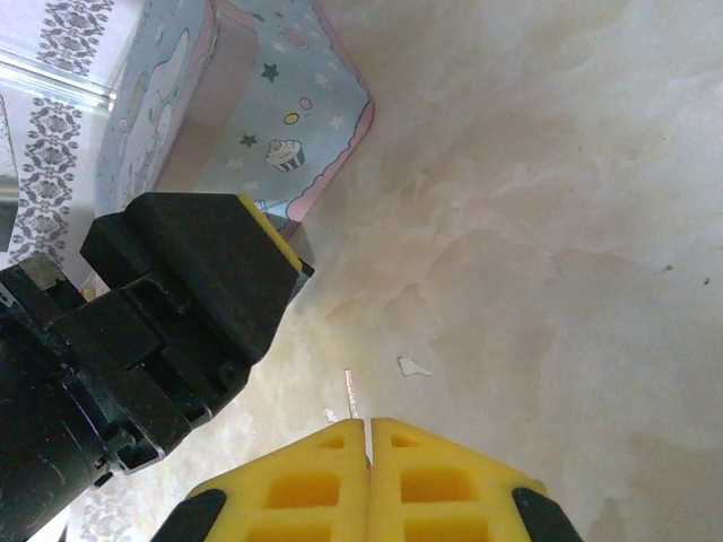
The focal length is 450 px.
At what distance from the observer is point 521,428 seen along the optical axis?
5.06 inches

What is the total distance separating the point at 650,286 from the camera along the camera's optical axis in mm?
107

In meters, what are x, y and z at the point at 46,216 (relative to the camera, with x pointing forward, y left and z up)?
(0.719, 0.515, 0.097)

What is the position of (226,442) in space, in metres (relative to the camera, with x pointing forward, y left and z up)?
(0.270, 0.083, -0.102)

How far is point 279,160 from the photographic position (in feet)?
0.657

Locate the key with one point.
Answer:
(351, 395)

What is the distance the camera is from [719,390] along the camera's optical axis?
9.5cm

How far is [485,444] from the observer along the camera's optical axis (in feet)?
0.448

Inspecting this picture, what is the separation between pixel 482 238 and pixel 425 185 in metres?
0.035

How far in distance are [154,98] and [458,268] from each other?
159 millimetres

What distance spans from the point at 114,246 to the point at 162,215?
0.052 ft

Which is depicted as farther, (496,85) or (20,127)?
(20,127)

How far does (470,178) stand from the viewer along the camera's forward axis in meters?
0.153

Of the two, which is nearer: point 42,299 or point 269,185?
point 42,299

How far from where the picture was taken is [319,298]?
21.3 centimetres

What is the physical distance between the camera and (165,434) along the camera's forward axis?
10.7 cm

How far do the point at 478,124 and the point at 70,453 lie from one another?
0.157 metres
